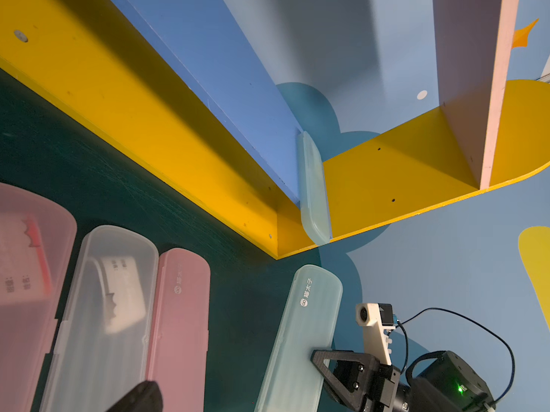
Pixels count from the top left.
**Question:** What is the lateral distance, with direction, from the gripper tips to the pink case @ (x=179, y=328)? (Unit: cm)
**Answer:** left 12.9

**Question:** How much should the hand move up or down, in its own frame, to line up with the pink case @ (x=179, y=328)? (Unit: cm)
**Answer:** down 13.9

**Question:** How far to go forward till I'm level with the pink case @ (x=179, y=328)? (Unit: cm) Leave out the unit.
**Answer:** 16.7

